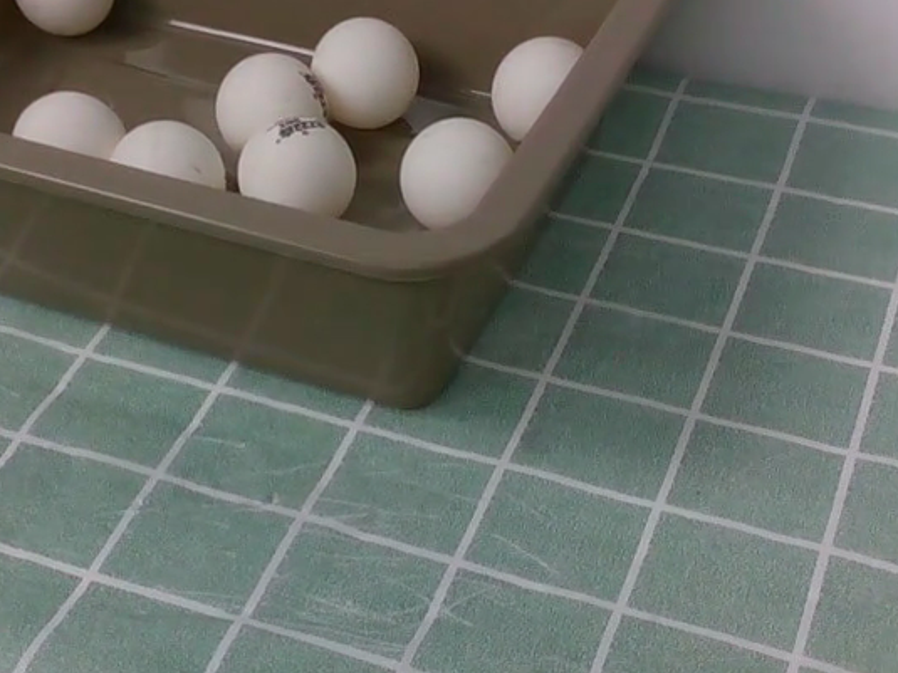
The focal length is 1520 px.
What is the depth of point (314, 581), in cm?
43.1
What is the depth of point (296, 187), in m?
0.50
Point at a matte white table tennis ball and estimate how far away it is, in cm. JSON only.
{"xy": [365, 67], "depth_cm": 54.1}
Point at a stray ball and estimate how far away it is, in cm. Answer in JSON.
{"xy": [67, 118], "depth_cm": 50.7}
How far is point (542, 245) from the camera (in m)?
0.53
